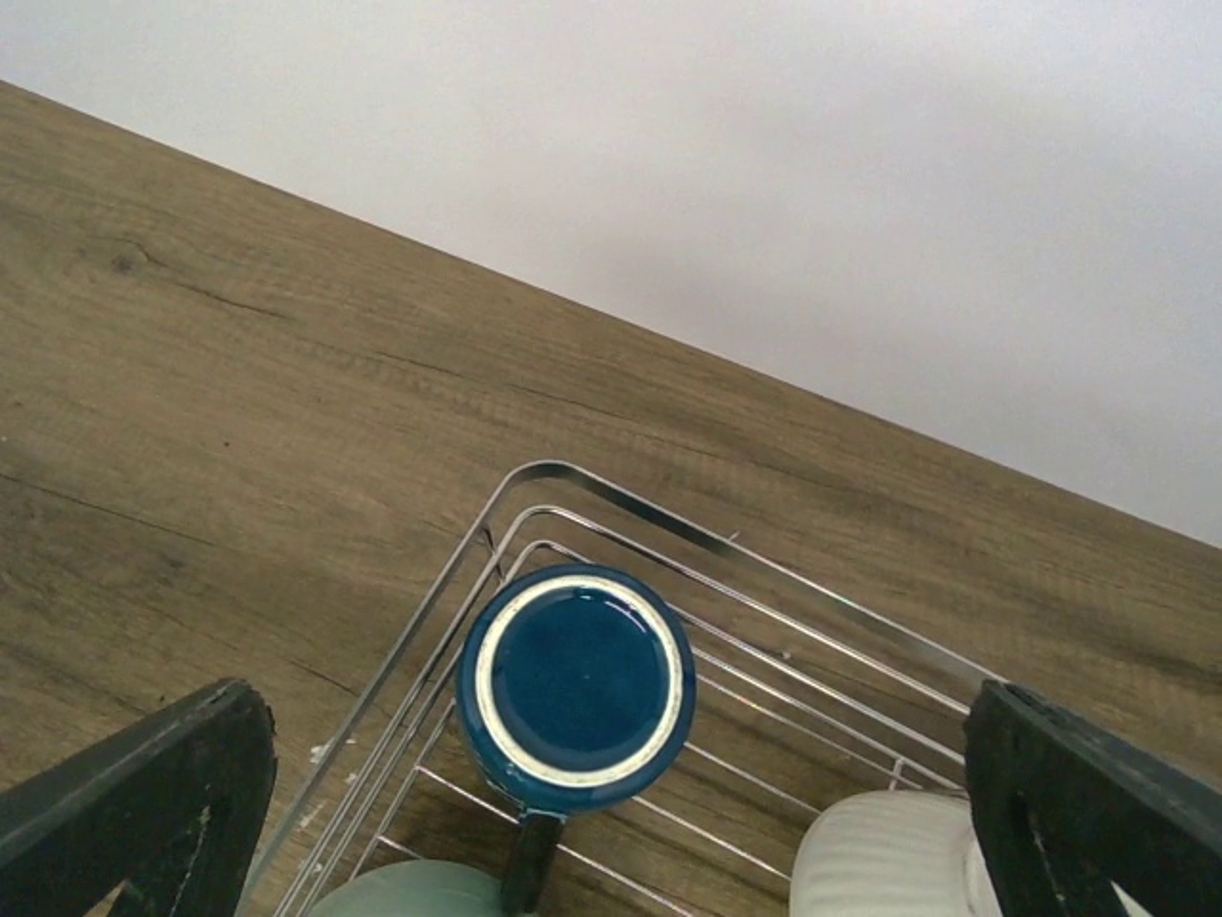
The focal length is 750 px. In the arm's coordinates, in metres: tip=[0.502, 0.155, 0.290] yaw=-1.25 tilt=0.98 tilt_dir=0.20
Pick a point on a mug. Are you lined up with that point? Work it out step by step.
Mug: pixel (571, 688)
Spot straight below the gripper: (519, 826)
Offset right in the image ≈ 0.014 m
Offset up in the image ≈ 0.041 m
Image right, in the arm's axes = (cos(yaw), sin(yaw)) = (cos(-1.25), sin(-1.25)) = (0.315, -0.949)
Image up, in the arm's axes = (-sin(yaw), cos(yaw)) = (0.949, 0.315)
Move = offset right × image right + offset up × image up = 0.014 × (0.315, -0.949) + 0.041 × (0.949, 0.315) = (0.043, 0.000) m
New position = tip + move = (0.502, 0.155) + (0.043, 0.000) = (0.545, 0.155) m
Length of the move = √(0.043² + 0.000²) = 0.043 m
Lined up (within 0.02 m)? 0.043 ≥ 0.02, so no
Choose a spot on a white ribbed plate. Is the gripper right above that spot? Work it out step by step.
White ribbed plate: pixel (888, 862)
Spot straight below the gripper: (519, 826)
Offset right in the image ≈ 0.132 m
Offset up in the image ≈ -0.009 m
Image right, in the arm's axes = (cos(yaw), sin(yaw)) = (cos(-1.25), sin(-1.25)) = (0.315, -0.949)
Image up, in the arm's axes = (-sin(yaw), cos(yaw)) = (0.949, 0.315)
Move = offset right × image right + offset up × image up = 0.132 × (0.315, -0.949) + (-0.009) × (0.949, 0.315) = (0.033, -0.128) m
New position = tip + move = (0.502, 0.155) + (0.033, -0.128) = (0.535, 0.027) m
Length of the move = √(0.033² + (-0.128)²) = 0.132 m
Lined up (within 0.02 m)? 0.132 ≥ 0.02, so no
